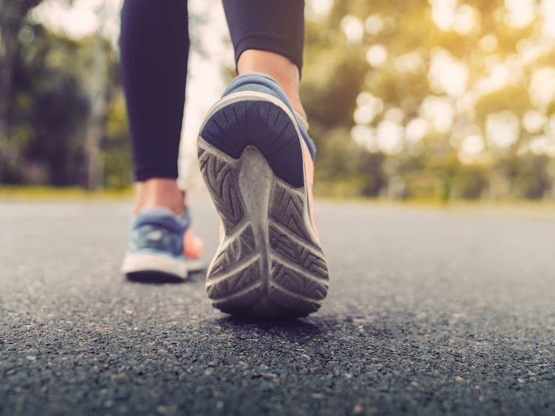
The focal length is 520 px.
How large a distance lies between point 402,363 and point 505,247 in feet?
7.46

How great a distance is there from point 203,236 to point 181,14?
71.0 inches

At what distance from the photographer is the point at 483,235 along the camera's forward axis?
3554mm

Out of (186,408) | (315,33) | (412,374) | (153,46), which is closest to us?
(186,408)

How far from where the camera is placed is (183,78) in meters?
1.27

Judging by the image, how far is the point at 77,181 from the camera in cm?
1366

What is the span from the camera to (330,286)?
1362 millimetres

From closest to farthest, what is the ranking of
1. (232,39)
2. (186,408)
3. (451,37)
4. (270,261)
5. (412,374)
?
1. (186,408)
2. (412,374)
3. (270,261)
4. (232,39)
5. (451,37)

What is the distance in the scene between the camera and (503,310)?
3.61 feet

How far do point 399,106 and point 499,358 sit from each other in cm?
1709

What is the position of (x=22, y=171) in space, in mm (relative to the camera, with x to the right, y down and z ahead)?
(-5743, -820, 12106)

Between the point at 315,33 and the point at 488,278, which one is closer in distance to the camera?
the point at 488,278

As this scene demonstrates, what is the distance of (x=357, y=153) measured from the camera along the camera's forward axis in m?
16.2

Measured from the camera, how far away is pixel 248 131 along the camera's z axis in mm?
749

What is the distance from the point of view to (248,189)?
79 centimetres

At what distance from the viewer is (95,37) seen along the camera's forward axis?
1141cm

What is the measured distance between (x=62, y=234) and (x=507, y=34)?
14.8m

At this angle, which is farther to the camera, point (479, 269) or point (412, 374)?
point (479, 269)

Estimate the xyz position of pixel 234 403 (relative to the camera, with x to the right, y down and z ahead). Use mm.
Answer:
(-44, 200, 537)

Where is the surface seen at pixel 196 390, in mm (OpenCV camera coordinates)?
(-87, 197, 571)

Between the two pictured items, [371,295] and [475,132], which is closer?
[371,295]

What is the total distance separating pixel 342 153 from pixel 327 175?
2.75ft

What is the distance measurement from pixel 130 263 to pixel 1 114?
10.8 meters
